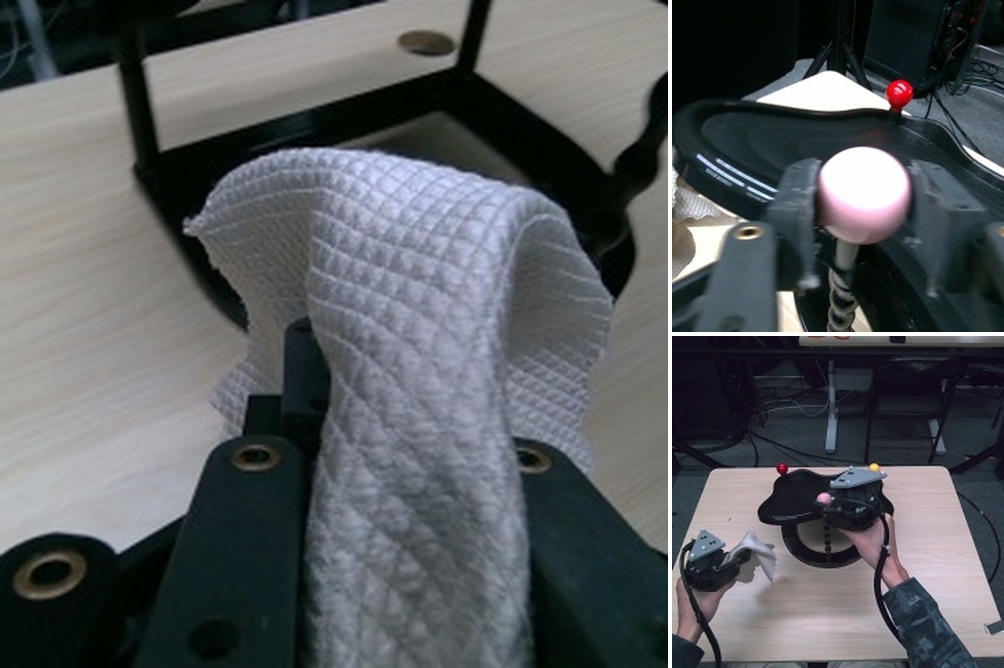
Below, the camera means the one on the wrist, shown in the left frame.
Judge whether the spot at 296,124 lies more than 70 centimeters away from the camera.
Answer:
Nope.
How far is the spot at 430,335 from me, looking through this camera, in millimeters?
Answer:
~73 millimeters.
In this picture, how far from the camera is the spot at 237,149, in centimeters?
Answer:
~36.7 centimeters.
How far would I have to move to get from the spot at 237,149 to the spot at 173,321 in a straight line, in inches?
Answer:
~4.9 inches.
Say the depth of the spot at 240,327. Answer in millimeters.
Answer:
~306 millimeters.
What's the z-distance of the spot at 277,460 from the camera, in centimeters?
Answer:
~7.7 centimeters.
